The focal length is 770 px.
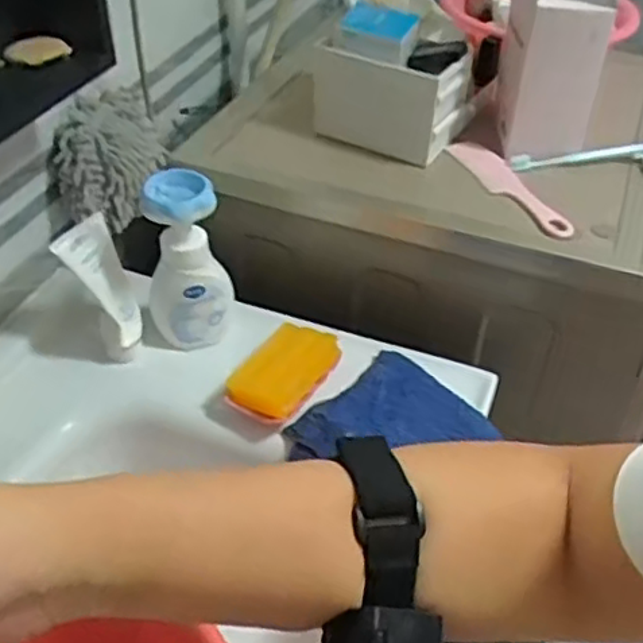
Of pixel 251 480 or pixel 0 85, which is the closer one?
pixel 251 480

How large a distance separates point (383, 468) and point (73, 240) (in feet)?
1.774

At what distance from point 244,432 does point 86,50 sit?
1.241 ft

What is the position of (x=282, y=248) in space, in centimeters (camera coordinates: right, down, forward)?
(-4.6, -8.6, 92.2)

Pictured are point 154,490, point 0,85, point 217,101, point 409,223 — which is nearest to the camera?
point 154,490

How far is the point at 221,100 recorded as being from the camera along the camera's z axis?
3.938 feet

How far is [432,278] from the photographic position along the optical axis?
889mm

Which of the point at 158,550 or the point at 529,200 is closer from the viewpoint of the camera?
the point at 158,550

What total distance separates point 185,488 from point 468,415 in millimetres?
526

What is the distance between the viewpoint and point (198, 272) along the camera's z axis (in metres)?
0.791

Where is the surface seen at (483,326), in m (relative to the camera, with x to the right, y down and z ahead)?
(0.193, 0.006, 0.918)

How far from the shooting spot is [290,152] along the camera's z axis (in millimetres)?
904

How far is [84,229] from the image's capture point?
76.0 centimetres

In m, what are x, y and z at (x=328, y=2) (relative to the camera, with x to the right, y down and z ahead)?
(0.012, -0.552, 1.358)

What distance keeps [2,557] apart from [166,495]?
0.181 feet

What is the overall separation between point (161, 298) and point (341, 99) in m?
0.466

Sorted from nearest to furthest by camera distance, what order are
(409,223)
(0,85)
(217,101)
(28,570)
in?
(28,570), (0,85), (409,223), (217,101)

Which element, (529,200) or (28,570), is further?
(529,200)

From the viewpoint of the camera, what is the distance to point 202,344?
0.837 metres

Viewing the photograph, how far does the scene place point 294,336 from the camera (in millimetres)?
801

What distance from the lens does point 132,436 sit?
2.526 feet

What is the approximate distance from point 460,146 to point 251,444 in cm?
42.9

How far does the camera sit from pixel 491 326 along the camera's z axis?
0.914m
